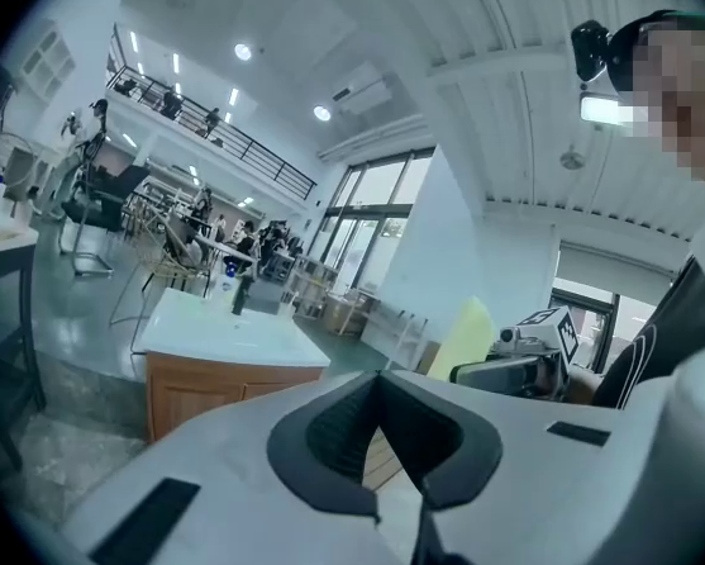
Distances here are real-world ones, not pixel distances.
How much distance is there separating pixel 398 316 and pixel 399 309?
0.354ft

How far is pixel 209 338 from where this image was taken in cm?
48.7

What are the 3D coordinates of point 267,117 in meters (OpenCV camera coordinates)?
(-2.748, -5.043, 4.597)

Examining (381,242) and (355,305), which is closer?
(355,305)

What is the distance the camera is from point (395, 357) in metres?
2.518

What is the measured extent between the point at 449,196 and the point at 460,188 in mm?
908

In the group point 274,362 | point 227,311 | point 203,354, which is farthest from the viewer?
point 227,311

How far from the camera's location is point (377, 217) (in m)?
4.340

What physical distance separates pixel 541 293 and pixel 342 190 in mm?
5866

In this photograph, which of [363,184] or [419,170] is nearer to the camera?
[419,170]

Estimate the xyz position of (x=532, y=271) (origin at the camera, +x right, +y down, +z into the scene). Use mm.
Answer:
(2191, -125, 1757)

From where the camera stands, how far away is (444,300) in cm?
246.7

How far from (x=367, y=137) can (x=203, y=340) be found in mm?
5853

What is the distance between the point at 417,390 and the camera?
8.0 cm

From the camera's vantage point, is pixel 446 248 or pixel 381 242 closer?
pixel 446 248

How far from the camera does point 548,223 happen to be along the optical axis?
65.23 inches

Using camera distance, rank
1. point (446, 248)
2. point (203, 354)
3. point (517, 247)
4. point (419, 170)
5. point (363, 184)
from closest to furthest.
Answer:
point (203, 354) < point (517, 247) < point (446, 248) < point (419, 170) < point (363, 184)

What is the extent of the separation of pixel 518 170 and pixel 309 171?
615.3cm

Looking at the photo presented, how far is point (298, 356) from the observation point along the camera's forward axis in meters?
0.644

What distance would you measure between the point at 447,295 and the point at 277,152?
20.739ft

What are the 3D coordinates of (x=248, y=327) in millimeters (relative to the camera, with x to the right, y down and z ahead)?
(-398, 171, 686)

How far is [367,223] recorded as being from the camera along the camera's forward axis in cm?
453.8

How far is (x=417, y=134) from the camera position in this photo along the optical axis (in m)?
3.672
